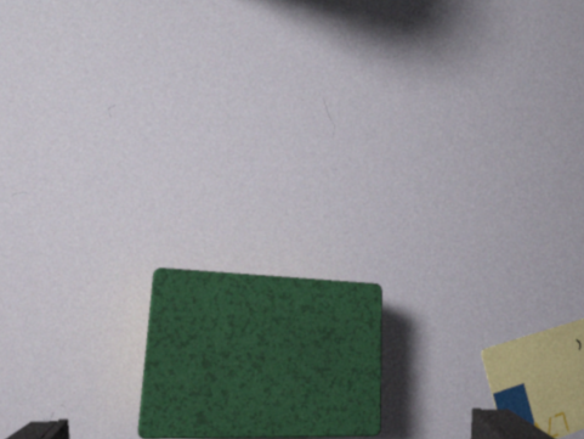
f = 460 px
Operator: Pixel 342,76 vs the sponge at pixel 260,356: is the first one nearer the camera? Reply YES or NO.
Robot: NO
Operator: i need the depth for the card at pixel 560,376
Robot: 24.4 centimetres
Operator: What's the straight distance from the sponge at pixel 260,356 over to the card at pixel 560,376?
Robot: 17.4 centimetres
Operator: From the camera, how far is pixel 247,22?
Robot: 23.6 centimetres
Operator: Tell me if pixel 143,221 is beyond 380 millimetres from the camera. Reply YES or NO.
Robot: NO
